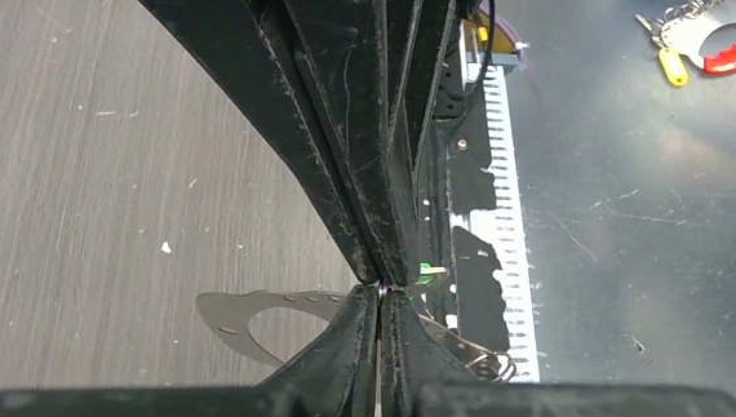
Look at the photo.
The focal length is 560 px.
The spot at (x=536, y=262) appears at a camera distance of 50 cm.
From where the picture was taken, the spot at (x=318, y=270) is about 49 cm away.
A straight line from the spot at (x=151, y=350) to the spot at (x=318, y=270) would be 15 cm long.
